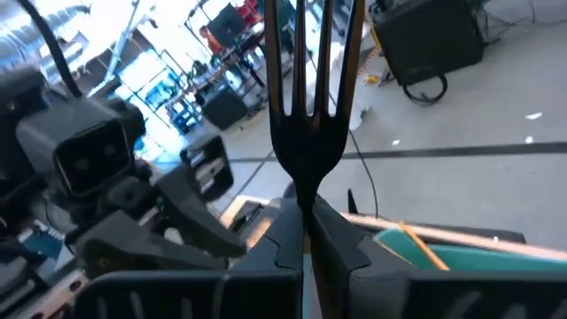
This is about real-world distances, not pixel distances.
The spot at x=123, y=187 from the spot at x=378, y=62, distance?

313.7 cm.

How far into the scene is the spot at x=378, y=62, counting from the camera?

294.3 cm.

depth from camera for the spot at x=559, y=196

106.0 cm.

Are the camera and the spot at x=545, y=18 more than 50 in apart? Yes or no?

Yes.

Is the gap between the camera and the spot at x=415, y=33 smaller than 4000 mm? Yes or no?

Yes.

